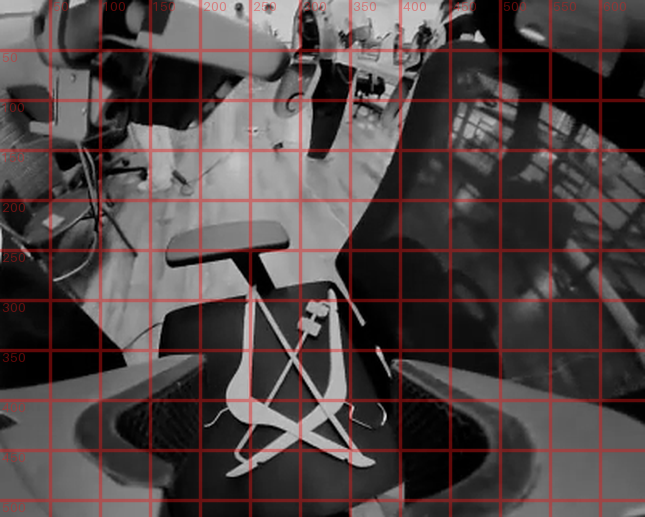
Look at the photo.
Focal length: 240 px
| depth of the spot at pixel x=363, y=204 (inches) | 67.2 |
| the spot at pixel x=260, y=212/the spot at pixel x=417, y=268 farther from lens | spot at pixel x=260, y=212 |
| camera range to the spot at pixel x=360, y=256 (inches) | 18.8 |
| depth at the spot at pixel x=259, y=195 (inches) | 64.5 |
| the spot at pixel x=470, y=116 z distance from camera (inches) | 11.0 |
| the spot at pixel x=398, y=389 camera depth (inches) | 3.4 |
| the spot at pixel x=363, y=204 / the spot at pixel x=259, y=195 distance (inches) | 29.3 |
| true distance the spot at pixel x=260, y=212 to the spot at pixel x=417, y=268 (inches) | 51.4 |
